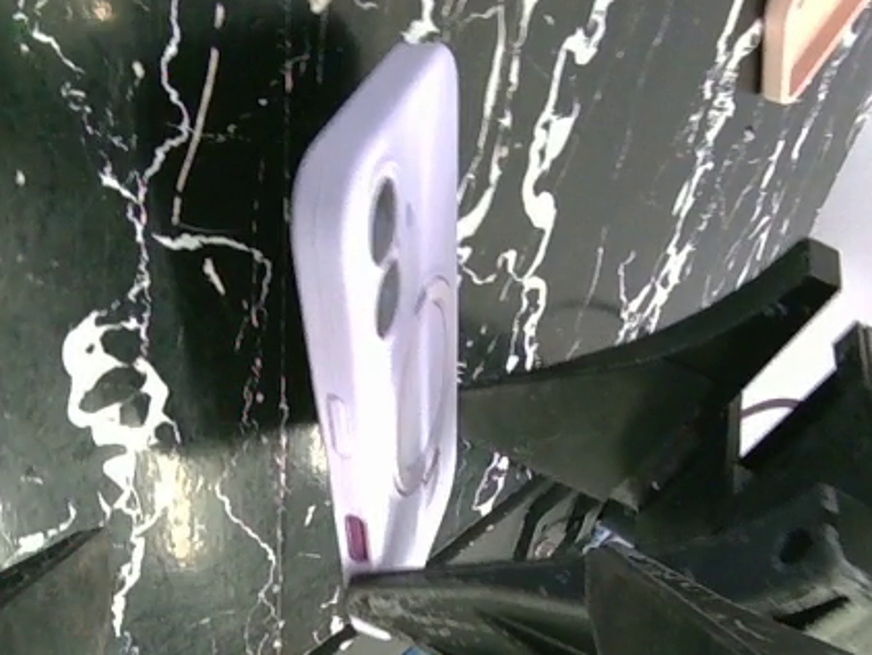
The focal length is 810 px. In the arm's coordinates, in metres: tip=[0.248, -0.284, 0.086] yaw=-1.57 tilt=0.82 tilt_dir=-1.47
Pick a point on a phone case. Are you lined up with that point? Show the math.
Phone case: pixel (375, 182)
Going straight down, the gripper lands at: (118, 369)
Offset right in the picture: about 0.033 m
Offset up in the picture: about 0.052 m
Picture right, in the arm's axes = (cos(yaw), sin(yaw)) = (cos(-1.57), sin(-1.57)) = (0.001, -1.000)
Picture up, in the arm's axes = (-sin(yaw), cos(yaw)) = (1.000, 0.001)
Move = offset right * picture right + offset up * picture up = 0.033 * (0.001, -1.000) + 0.052 * (1.000, 0.001) = (0.052, -0.033) m
Target = tip + move = (0.248, -0.284) + (0.052, -0.033) = (0.300, -0.317) m
Distance to move = sqrt(0.052^2 + (-0.033)^2) = 0.062 m
Lined up (within 0.02 m)? 0.062 >= 0.02, so no
